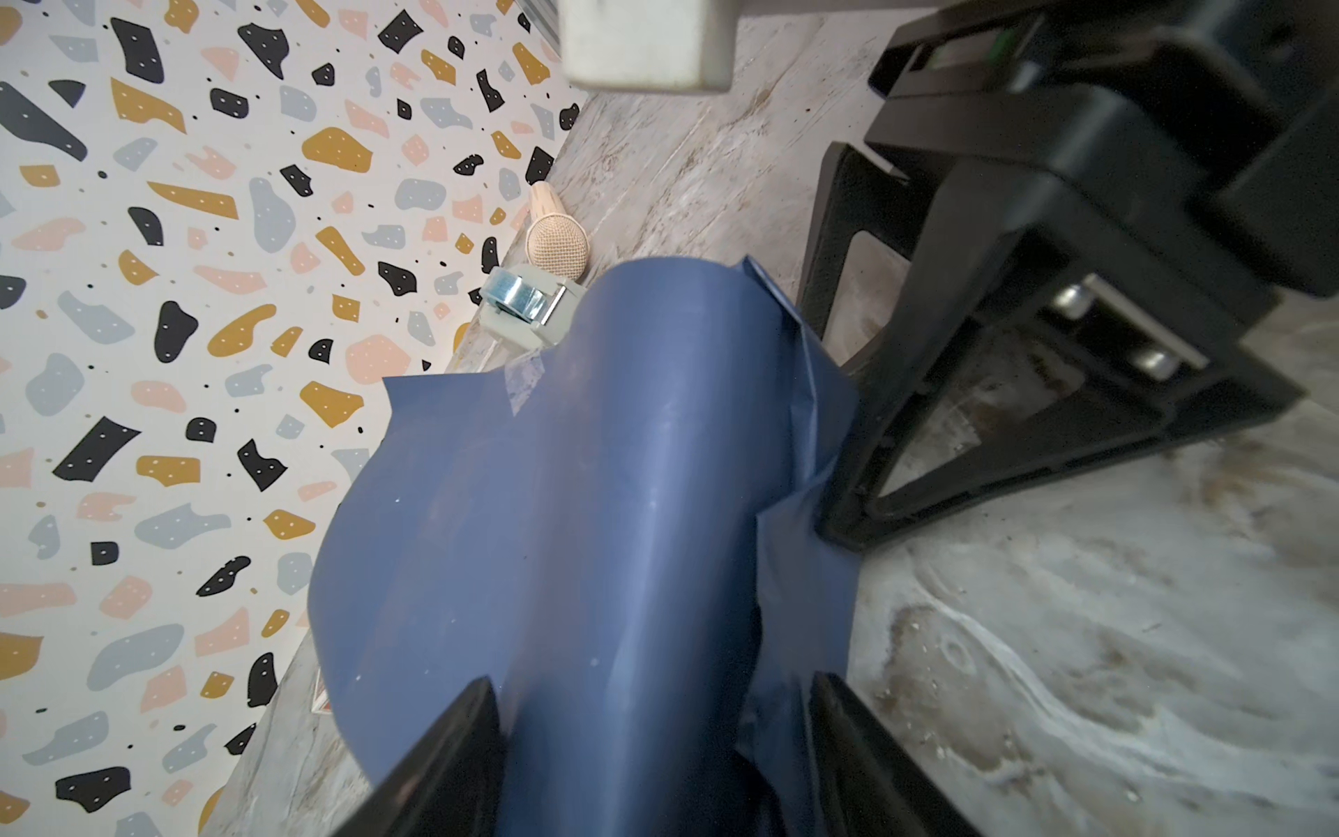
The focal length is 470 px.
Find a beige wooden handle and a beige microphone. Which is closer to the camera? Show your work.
Beige wooden handle: pixel (546, 196), depth ~ 46.6 cm
Beige microphone: pixel (555, 239), depth ~ 35.0 cm
Comparison: 35.0 < 46.6
Closer: beige microphone
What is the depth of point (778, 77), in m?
0.308
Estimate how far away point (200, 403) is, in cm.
43.4
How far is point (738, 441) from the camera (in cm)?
9.1
